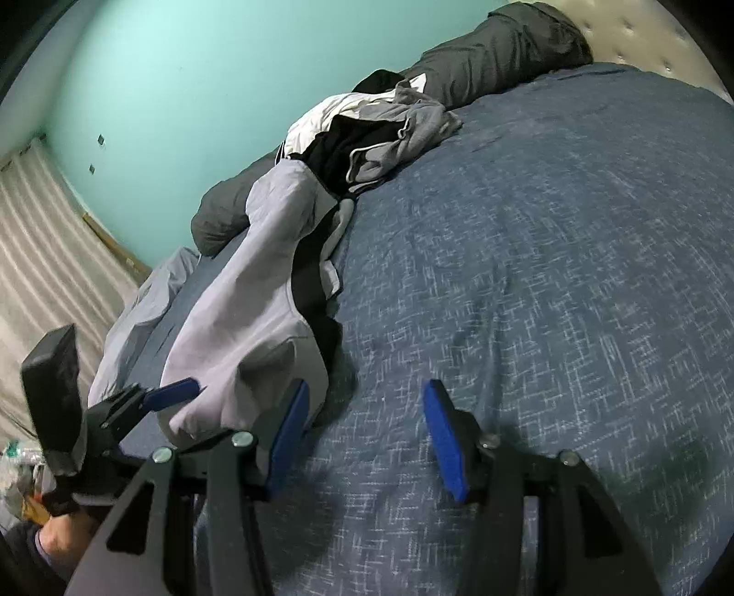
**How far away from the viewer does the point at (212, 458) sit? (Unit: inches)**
2.6 in.

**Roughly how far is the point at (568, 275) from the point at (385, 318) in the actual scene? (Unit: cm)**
16.5 cm.

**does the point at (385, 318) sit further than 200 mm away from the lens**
Yep.

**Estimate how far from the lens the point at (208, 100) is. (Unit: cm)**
87.5 cm.

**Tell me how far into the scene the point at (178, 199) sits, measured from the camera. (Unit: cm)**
126.2 cm.

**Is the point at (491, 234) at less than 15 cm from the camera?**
Nope.

